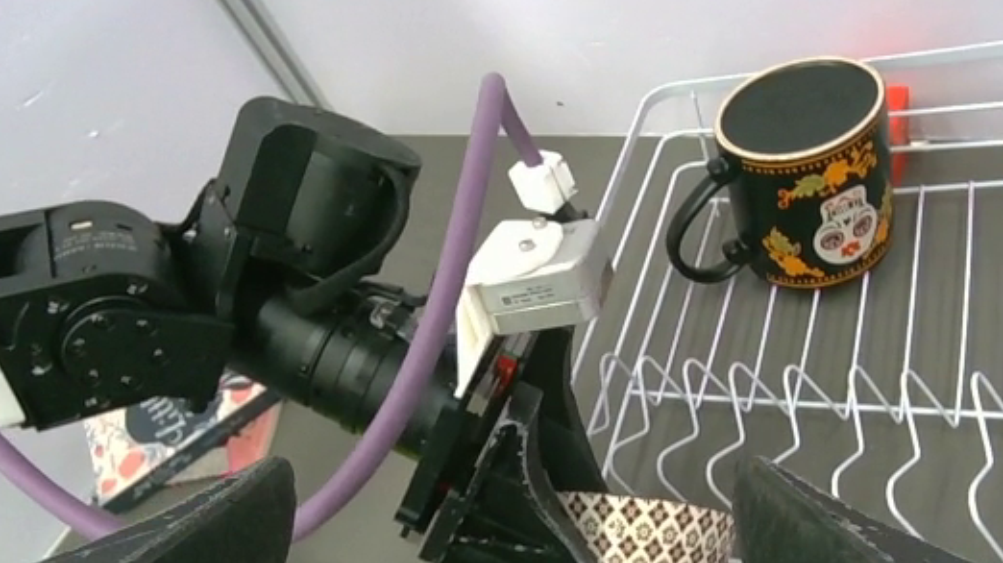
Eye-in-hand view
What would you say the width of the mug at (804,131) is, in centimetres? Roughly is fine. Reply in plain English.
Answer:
The span of the mug at (804,131) from edge to edge is 11 centimetres.
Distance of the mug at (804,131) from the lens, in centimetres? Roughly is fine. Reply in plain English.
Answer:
The camera sees the mug at (804,131) at a depth of 45 centimetres.
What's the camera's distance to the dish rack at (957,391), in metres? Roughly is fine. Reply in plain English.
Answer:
From the lens, the dish rack at (957,391) is about 0.45 metres away.
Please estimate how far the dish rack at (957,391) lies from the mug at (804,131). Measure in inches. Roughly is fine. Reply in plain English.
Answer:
The real-world distance between the dish rack at (957,391) and the mug at (804,131) is approximately 7 inches.
